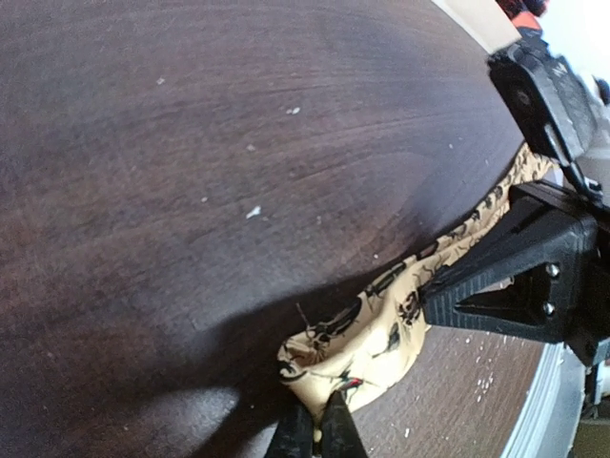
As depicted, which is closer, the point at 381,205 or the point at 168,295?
the point at 168,295

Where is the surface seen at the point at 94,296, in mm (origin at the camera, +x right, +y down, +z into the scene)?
(-59, 16, 73)

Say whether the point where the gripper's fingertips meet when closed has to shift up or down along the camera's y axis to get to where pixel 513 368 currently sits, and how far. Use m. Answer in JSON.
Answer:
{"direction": "down", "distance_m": 0.066}

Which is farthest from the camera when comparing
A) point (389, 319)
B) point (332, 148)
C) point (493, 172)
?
point (493, 172)

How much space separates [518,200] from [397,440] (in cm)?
13.7

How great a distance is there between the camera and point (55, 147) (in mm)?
69

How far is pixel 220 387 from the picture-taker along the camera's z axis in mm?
91

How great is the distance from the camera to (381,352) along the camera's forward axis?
0.102 m

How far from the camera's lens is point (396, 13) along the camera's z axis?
19.5 cm

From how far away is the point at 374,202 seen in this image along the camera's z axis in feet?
0.473

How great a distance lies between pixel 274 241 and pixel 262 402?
5.6cm

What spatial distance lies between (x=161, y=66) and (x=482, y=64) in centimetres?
36.5

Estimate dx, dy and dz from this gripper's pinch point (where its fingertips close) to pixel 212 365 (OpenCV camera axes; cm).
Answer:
(-3.2, -1.4, -0.3)

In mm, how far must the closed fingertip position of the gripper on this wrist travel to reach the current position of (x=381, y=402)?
53

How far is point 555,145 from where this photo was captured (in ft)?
0.343

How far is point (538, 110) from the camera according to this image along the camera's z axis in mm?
101

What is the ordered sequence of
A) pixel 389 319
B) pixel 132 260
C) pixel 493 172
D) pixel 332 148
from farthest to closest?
pixel 493 172
pixel 332 148
pixel 389 319
pixel 132 260

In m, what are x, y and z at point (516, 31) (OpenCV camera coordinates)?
(0.250, -0.256, 0.284)

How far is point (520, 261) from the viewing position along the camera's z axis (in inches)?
4.59

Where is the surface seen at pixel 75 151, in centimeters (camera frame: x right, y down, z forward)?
(-6.9, -2.5, 7.3)

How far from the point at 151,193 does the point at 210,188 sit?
1.9 cm

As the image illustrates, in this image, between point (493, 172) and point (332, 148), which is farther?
point (493, 172)

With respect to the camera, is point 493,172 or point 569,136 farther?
point 493,172

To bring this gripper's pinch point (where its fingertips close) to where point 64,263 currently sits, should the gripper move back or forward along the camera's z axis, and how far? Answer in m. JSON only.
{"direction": "back", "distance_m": 0.024}

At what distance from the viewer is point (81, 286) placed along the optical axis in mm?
71

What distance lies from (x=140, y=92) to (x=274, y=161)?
0.176 ft

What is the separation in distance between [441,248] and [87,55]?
0.187m
